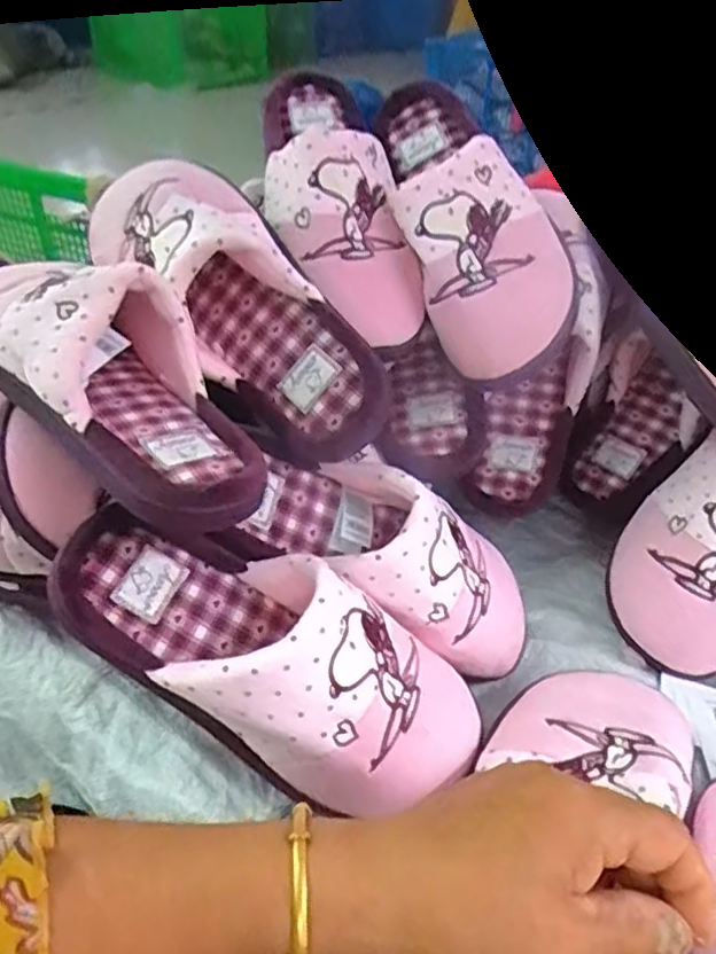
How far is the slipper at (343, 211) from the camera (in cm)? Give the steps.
Opposite edges: (287, 73), (380, 351)
Real size parallel to the image plane ≈ 20.1 cm
Size in pixels = √((380 - 287)² + (351 - 73)²) = 293 px
Focal length ≈ 730 px
Distance from the camera = focal length × real size / size in pixels = 730 × 20.1 / 293 = 50.1 cm
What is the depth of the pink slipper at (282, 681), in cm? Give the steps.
Opposite edges: (87, 520), (447, 783)
Real size parallel to the image plane ≈ 22.7 cm
Size in pixels = √((447 - 87)² + (783 - 520)²) = 446 px
Distance from the camera = focal length × real size / size in pixels = 730 × 22.7 / 446 = 37.2 cm
